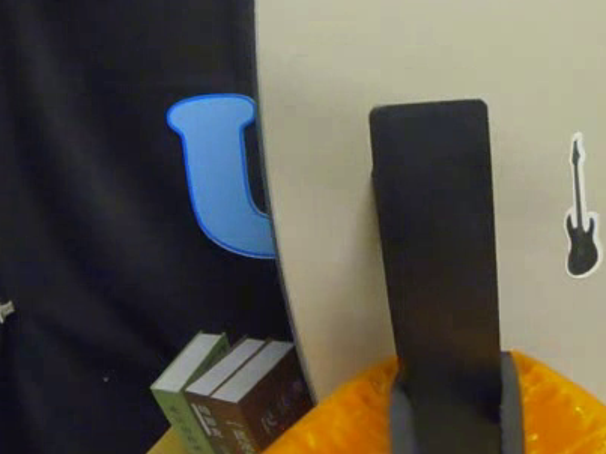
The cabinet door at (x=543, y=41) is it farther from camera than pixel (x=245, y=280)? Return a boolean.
false
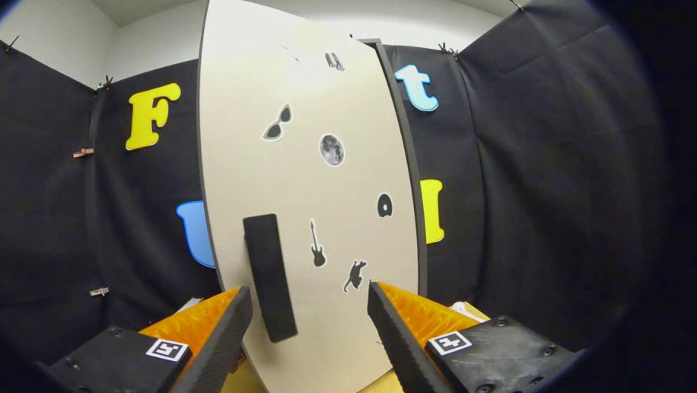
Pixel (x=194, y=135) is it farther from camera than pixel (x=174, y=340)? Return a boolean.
true
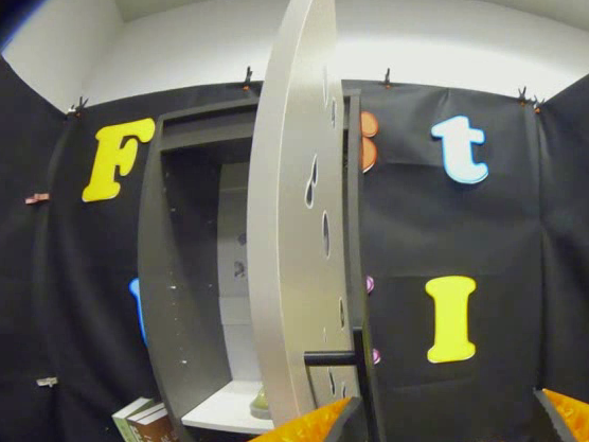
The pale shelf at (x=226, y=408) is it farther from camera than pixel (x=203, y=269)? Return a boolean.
false
